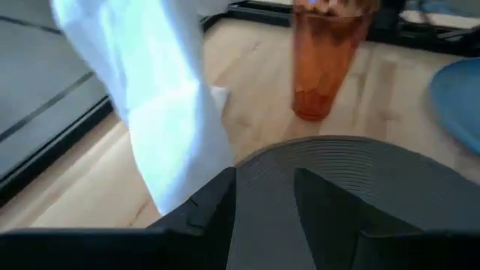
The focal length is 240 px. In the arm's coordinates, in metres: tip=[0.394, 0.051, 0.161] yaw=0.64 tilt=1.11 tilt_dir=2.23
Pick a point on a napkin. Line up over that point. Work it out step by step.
Napkin: pixel (136, 37)
Where the gripper would land: below the picture
Gap right in the picture ≈ -0.077 m
Gap up in the picture ≈ 0.094 m
Picture right, in the arm's axes = (cos(yaw), sin(yaw)) = (cos(0.64), sin(0.64)) = (0.802, 0.597)
Picture up, in the arm's axes = (-sin(yaw), cos(yaw)) = (-0.597, 0.802)
Move = gap right * picture right + gap up * picture up = -0.077 * (0.802, 0.597) + 0.094 * (-0.597, 0.802) = (-0.118, 0.029) m
New position = tip + move = (0.394, 0.051) + (-0.118, 0.029) = (0.276, 0.080) m
Distance to move = sqrt((-0.118)^2 + 0.029^2) = 0.122 m
Lined up before the move (within 0.02 m)? 0.122 >= 0.02, so no
